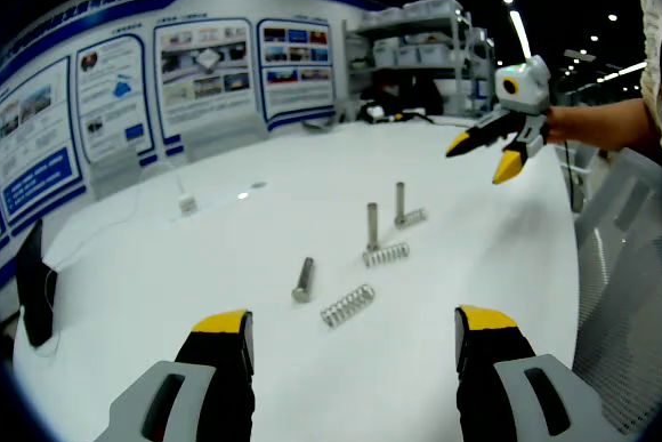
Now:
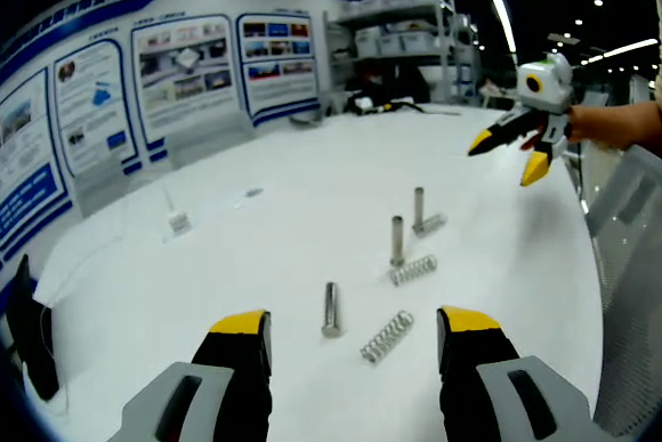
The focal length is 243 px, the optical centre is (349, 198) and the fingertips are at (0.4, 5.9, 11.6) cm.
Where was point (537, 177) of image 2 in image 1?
[510, 175]
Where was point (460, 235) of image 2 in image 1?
[440, 229]
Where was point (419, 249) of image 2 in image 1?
[397, 238]
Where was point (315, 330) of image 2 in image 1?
[288, 296]
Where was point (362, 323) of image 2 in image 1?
[330, 294]
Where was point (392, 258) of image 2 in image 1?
[368, 244]
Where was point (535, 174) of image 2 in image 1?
[508, 172]
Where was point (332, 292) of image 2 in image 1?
[308, 266]
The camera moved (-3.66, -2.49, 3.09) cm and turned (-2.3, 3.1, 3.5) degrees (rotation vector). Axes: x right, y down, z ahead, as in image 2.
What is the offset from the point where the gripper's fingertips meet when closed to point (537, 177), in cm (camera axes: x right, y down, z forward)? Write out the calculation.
Same point in image 1: (510, 175)
Lens distortion: too large to triangulate
Estimated depth ≈ 20.9 cm
Right of the camera ≈ 20.8 cm
Down from the camera ≈ -2.3 cm
From the fingertips = (right, down, depth) − fingertips = (20.8, -2.3, 20.9) − (0.4, 5.9, 11.6) = (20.4, -8.2, 9.3) cm
Would the fingertips close on that exact spot? no
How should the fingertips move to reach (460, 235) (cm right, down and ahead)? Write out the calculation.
Same point in image 1: (440, 229)
Lens distortion: too large to triangulate
Estimated depth ≈ 28.4 cm
Right of the camera ≈ 14.2 cm
Down from the camera ≈ 4.7 cm
From the fingertips = (right, down, depth) − fingertips = (14.2, 4.7, 28.4) − (0.4, 5.9, 11.6) = (13.8, -1.2, 16.8) cm
Would the fingertips close on that exact spot? no
